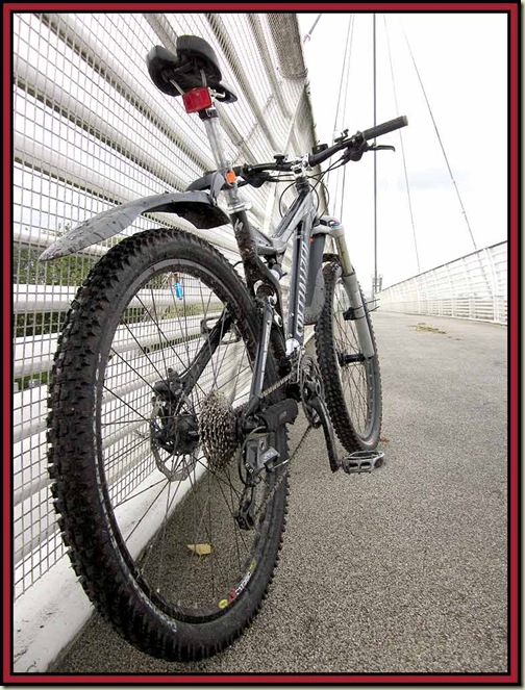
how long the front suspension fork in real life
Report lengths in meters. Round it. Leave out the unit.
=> 0.4
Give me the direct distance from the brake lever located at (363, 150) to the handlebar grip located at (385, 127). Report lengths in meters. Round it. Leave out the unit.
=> 0.1
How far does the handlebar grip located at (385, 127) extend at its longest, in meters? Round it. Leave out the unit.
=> 0.1
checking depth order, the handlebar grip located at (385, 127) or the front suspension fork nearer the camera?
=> handlebar grip
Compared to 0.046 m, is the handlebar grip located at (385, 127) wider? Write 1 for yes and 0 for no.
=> 0
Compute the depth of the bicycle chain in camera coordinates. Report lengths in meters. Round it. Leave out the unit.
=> 1.1
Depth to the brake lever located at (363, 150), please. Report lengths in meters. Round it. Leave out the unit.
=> 1.3
